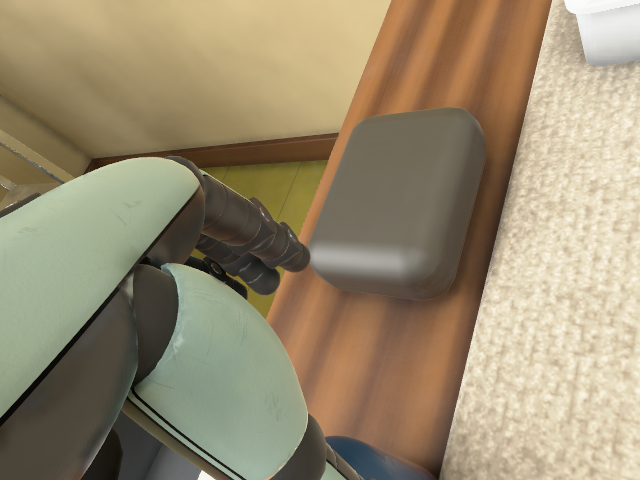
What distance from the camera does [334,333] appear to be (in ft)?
1.058

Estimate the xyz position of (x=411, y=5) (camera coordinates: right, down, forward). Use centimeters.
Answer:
(8.2, -21.0, 45.2)

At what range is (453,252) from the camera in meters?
0.276

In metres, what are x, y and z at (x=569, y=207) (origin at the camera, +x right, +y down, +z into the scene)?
(0.130, -0.017, 0.264)

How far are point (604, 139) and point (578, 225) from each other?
54 mm

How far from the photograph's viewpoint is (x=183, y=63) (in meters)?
1.405

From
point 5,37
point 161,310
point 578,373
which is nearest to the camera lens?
point 161,310

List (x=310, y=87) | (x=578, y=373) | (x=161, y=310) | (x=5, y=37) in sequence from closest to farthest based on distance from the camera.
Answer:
(x=161, y=310) < (x=578, y=373) < (x=310, y=87) < (x=5, y=37)

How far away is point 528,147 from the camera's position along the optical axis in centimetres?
29.5

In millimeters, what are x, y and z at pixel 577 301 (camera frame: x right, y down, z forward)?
(122, 29, 239)

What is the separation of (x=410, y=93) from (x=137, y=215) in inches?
13.23

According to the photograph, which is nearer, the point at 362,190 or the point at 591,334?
the point at 591,334

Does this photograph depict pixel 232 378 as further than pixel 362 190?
No

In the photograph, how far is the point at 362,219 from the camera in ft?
0.947

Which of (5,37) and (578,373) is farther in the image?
(5,37)

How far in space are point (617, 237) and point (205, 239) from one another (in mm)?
194

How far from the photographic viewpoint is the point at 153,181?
0.110m

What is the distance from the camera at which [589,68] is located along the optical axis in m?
0.300

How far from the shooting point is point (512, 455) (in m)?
0.222

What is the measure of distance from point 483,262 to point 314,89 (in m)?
1.103

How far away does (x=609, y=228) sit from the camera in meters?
0.247

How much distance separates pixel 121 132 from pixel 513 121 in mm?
1890

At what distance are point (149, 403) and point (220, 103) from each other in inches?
60.27
